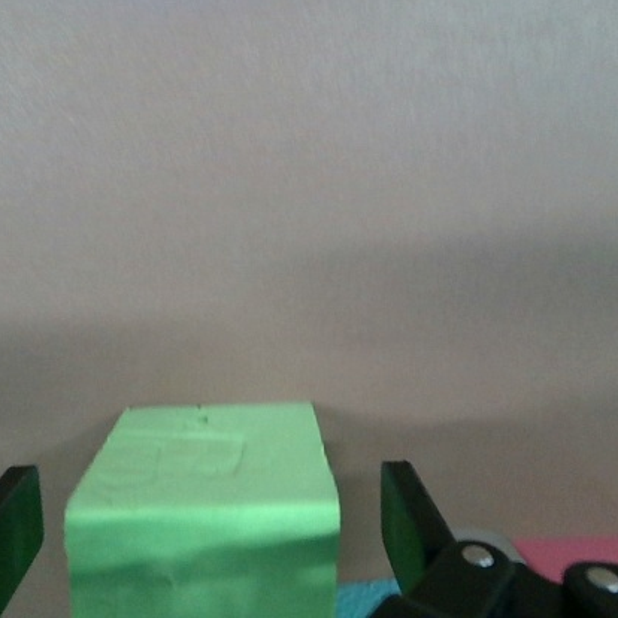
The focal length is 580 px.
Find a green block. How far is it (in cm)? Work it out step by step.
Position in the image: (203, 514)
Edges: (66, 510), (338, 510)
Span in pixels = 338 - 66 = 272 px
Physical span ≈ 5.7 cm
Distance from the camera = focal length · physical span / span in pixels = 580 · 5.7 / 272 = 12.2 cm
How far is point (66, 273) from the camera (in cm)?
17.9
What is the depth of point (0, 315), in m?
0.18
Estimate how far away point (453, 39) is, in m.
0.17
